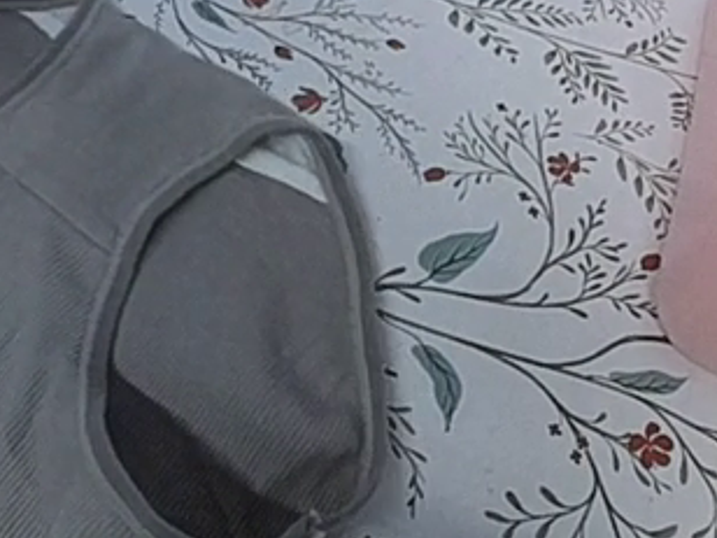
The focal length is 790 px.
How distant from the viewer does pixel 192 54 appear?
0.919 ft

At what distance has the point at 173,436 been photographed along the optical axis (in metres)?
0.215

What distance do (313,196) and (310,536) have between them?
0.360 feet

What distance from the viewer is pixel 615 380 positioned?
24.8 cm

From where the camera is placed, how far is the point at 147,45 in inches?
10.98

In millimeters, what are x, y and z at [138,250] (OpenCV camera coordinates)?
(-68, -6, 240)

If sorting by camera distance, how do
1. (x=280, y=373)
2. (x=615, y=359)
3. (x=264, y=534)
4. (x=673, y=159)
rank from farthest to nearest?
1. (x=673, y=159)
2. (x=615, y=359)
3. (x=280, y=373)
4. (x=264, y=534)

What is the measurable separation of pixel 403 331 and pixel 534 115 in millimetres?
107

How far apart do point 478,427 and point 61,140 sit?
16.5 centimetres

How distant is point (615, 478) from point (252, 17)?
211mm

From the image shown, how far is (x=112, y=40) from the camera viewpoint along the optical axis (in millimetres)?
277

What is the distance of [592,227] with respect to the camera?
27.4 cm

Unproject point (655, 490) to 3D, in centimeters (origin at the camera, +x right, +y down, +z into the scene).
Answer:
(9.4, 7.0, 23.2)

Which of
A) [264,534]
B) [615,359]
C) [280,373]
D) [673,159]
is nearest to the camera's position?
[264,534]

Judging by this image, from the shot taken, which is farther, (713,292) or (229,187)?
(229,187)

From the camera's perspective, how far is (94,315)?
0.227m

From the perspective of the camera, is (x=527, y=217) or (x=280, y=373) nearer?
(x=280, y=373)

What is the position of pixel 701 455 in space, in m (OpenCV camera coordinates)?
(0.113, 0.061, 0.240)

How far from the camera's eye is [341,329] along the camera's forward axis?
0.787 feet

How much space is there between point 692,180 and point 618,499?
11.2 centimetres

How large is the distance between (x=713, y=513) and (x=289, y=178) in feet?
0.586

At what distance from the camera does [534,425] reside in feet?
0.774
